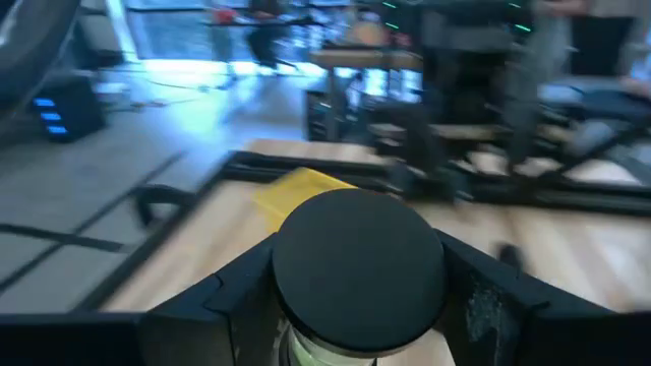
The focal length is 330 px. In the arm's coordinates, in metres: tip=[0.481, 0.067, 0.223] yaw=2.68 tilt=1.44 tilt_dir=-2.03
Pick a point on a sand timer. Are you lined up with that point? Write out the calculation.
Sand timer: pixel (358, 275)
Spot straight below the gripper: (358, 243)
Gap right in the picture ≈ -0.001 m
Gap up in the picture ≈ -0.026 m
Picture right, in the arm's axes = (cos(yaw), sin(yaw)) = (cos(2.68), sin(2.68)) = (-0.895, 0.445)
Picture up, in the arm's axes = (-sin(yaw), cos(yaw)) = (-0.445, -0.895)
Move = gap right × picture right + gap up × picture up = -0.001 × (-0.895, 0.445) + (-0.026) × (-0.445, -0.895) = (0.012, 0.023) m
New position = tip + move = (0.481, 0.067) + (0.012, 0.023) = (0.493, 0.090) m
Distance to move = √(0.012² + 0.023²) = 0.026 m
Lined up (within 0.02 m)? 0.026 ≥ 0.02, so no
